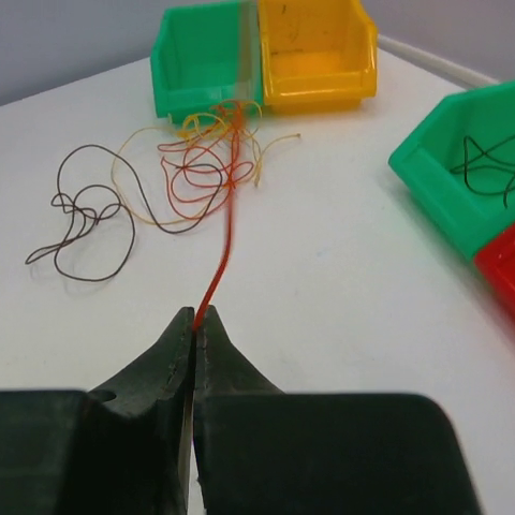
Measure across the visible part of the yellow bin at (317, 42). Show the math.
Real size ≈ 11.8 cm
Edges: (262, 56), (376, 56)
Size in the image = 376 - 262 = 114 px
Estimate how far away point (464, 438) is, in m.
0.24
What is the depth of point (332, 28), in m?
0.55
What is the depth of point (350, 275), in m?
0.33
